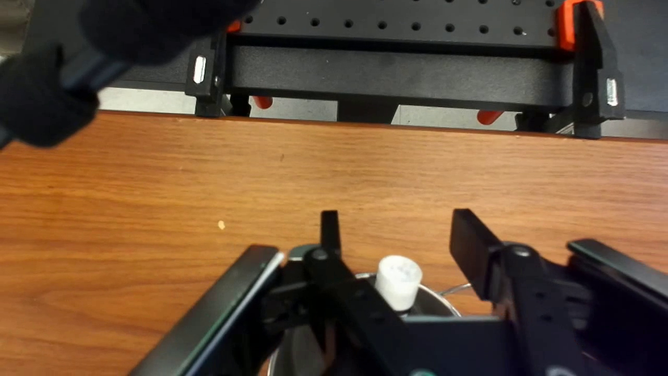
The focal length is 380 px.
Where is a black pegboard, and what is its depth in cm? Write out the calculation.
Pixel: (428, 25)
Endpoints: (242, 26), (555, 26)
Apparent span = 555 - 242 = 313 px
Physical span ≈ 23.6 cm
Depth = focal length · physical span / apparent span = 380 · 23.6 / 313 = 28.7 cm
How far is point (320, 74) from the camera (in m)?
0.295
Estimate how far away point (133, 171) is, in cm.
25.9
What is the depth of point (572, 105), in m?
0.270
